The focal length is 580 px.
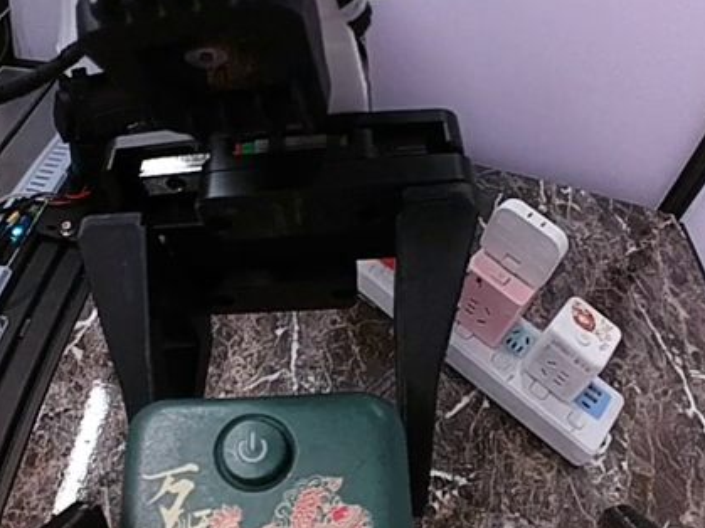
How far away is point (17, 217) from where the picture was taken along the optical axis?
505mm

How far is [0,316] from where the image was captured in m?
0.43

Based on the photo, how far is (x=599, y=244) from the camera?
0.67 m

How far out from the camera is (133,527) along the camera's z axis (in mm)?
94

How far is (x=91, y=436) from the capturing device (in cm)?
38.8

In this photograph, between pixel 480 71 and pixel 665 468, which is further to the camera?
pixel 480 71

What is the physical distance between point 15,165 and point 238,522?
59.4 centimetres

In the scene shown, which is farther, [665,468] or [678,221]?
[678,221]

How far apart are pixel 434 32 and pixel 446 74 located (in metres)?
0.06

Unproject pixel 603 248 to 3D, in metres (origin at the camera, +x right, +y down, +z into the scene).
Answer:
(0.308, -0.019, 0.665)

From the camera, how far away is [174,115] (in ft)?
0.34

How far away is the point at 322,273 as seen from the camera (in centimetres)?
17.9

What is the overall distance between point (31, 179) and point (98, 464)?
0.33 metres

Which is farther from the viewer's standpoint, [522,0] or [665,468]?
[522,0]

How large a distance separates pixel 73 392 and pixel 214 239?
321 mm

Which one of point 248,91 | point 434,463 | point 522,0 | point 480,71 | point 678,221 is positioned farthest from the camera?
point 678,221

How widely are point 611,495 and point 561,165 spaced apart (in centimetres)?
49.3

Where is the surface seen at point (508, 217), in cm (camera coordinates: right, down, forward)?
(12.0, -3.5, 43.1)

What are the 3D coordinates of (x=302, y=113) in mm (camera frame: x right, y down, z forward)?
(-10, -30, 111)

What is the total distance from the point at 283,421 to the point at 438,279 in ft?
0.16

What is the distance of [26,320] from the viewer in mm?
440

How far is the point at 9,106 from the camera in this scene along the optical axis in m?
0.61

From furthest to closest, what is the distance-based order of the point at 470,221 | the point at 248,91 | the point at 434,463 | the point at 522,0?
the point at 522,0 → the point at 434,463 → the point at 470,221 → the point at 248,91
